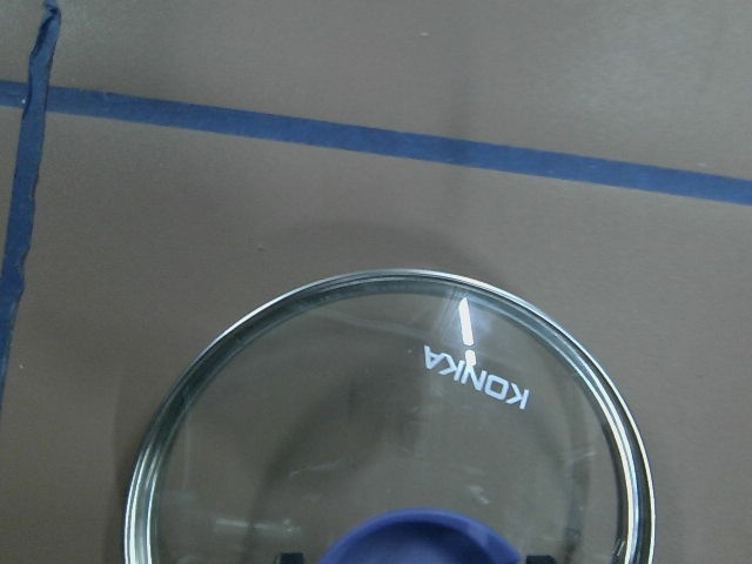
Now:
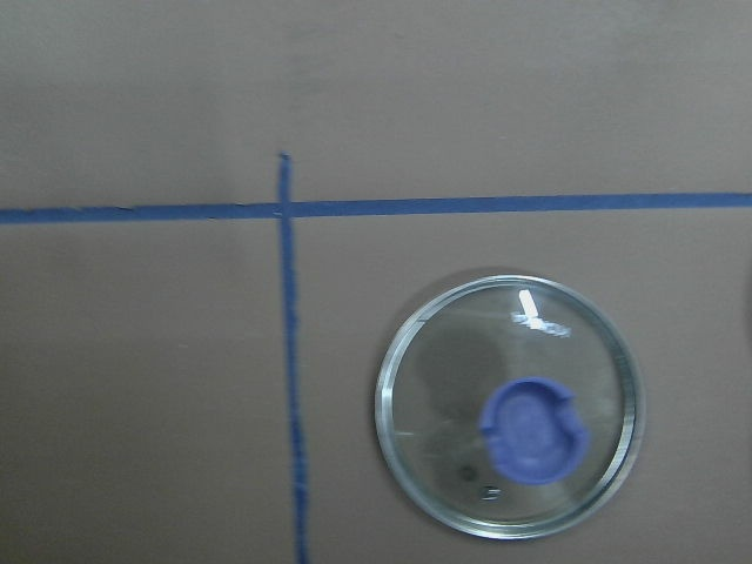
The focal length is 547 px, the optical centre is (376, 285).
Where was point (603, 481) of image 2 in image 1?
out of view
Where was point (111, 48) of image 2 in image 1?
out of view
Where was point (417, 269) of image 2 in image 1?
[241, 233]
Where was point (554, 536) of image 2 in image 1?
out of view
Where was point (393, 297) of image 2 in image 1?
[191, 274]
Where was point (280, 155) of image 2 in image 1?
[47, 6]
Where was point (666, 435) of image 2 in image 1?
out of view
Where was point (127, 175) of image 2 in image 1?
out of view
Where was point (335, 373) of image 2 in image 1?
[70, 387]
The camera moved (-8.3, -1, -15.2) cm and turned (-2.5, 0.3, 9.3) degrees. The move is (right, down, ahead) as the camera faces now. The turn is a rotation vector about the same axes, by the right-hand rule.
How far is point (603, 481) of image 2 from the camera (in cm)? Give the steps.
Match in image 1: out of view, so can't triangulate
Depth by eye ≈ 36.7 cm
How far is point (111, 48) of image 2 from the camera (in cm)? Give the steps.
Match in image 1: out of view, so can't triangulate
Depth by eye ≈ 34.8 cm
